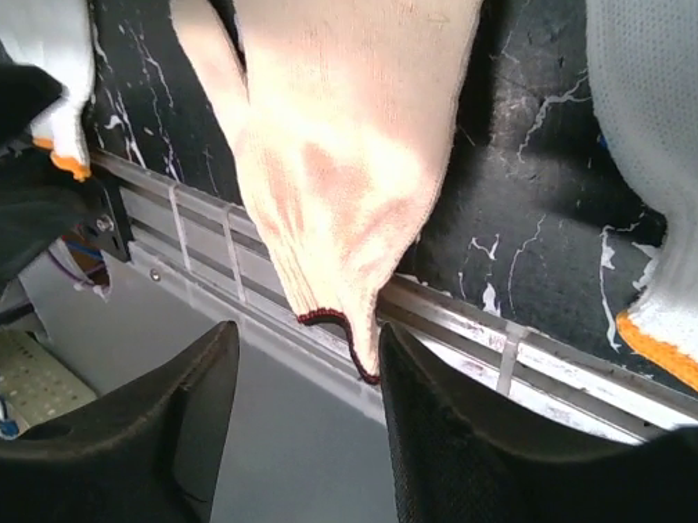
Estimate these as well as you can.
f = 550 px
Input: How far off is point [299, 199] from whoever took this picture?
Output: 22.5 centimeters
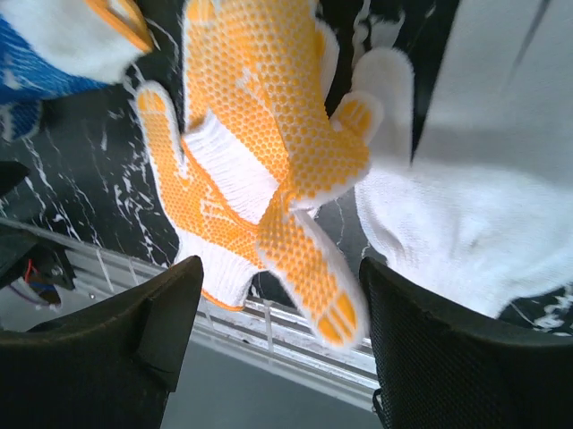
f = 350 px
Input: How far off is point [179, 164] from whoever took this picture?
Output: 25.5 centimeters
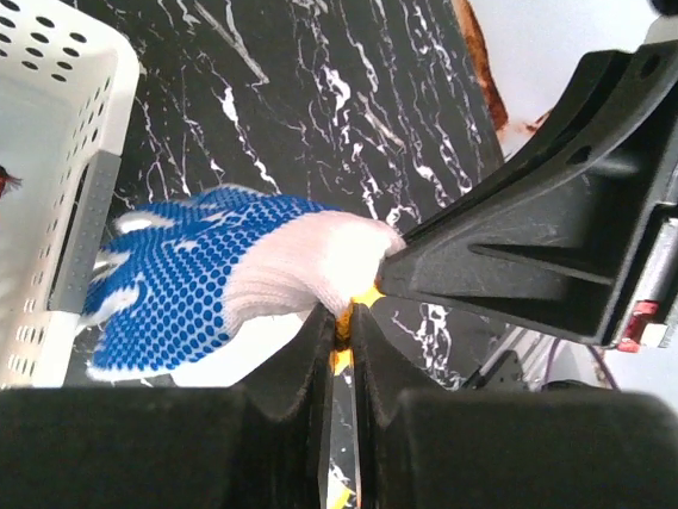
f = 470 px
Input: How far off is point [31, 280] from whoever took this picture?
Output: 26.1 centimeters
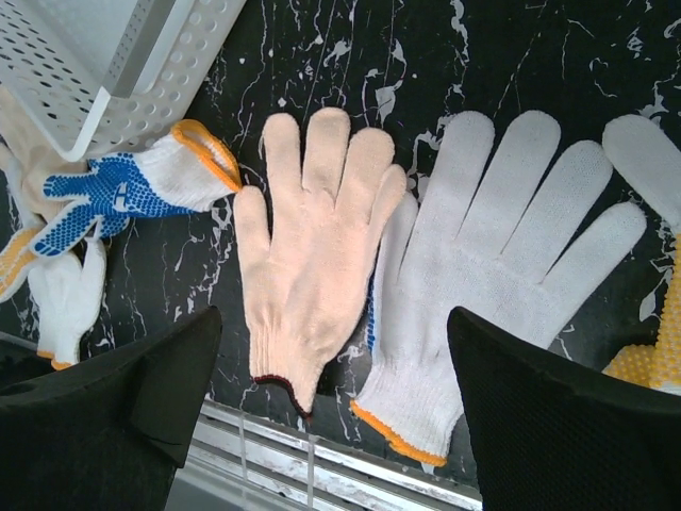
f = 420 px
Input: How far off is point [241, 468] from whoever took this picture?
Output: 37.6 centimeters
